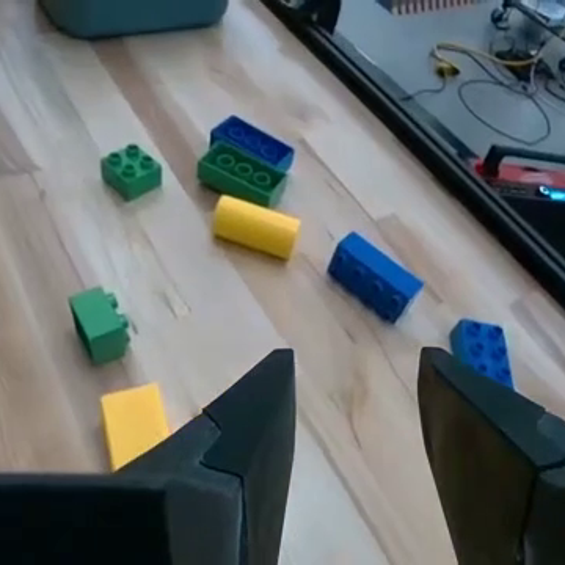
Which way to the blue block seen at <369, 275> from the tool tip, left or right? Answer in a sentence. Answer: Compared with the jaws, the blue block seen at <369, 275> is off to the right.
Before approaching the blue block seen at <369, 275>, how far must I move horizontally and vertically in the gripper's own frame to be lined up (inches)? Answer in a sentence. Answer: The in-plane displacement from the gripper axis to the blue block seen at <369, 275> amounts to 1.4 in to the right and 2.4 in down.
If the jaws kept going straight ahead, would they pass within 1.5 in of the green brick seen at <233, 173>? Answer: No.
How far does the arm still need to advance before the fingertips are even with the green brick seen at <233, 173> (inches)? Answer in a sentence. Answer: Along the gripper's pointing direction, the green brick seen at <233, 173> lies ahead of the fingertips by 12.3 in.
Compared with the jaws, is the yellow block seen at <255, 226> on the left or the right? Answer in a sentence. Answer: With respect to the fingers, the yellow block seen at <255, 226> is located on the left.
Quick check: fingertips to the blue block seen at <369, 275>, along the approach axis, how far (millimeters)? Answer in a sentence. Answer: Depth-wise, along the approach, the blue block seen at <369, 275> lies in front of the fingers by 238 mm.
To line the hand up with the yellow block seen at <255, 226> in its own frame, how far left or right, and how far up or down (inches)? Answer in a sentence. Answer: To center the yellow block seen at <255, 226> on the tool axis, the gripper moves 1.8 in to the left and 1.3 in down.
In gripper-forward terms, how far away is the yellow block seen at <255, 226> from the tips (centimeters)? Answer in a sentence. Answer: Measured along the approach axis, the fingertips are short of the yellow block seen at <255, 226> by 26.0 cm.
